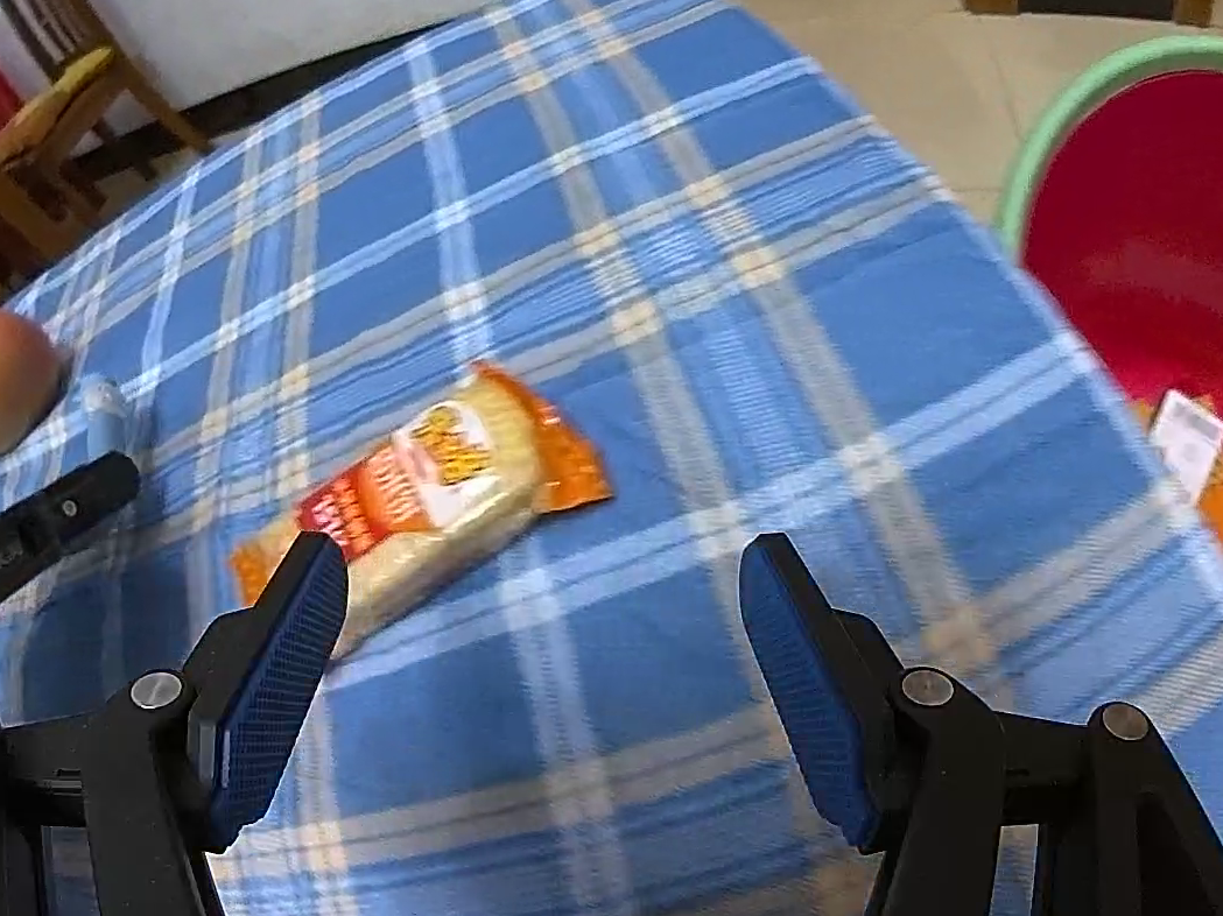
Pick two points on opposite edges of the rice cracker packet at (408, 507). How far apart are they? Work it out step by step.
Physical size ≈ 3.8 cm
Endpoints: (373, 449), (451, 579)
Size in the image = √((451 − 373)² + (579 − 449)²) = 152 px
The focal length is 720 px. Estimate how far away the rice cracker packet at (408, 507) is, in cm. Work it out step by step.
Distance = focal length × physical size / size in the image = 720 × 3.8 / 152 = 18.0 cm
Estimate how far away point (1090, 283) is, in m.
0.282
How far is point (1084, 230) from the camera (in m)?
0.247
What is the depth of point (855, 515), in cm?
14.6
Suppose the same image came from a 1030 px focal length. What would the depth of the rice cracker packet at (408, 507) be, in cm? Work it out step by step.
Distance = focal length × physical size / size in the image = 1030 × 3.8 / 152 = 25.8 cm
